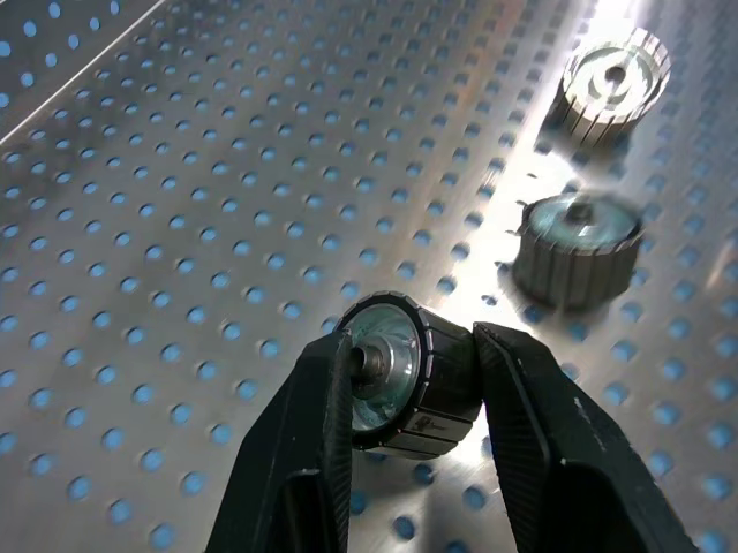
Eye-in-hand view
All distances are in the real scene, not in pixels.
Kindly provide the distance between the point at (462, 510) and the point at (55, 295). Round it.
0.17 m.

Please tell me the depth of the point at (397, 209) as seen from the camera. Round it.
0.19 m.

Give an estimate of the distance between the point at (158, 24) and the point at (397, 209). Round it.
0.19 m.

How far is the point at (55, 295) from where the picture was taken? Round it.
0.18 m.

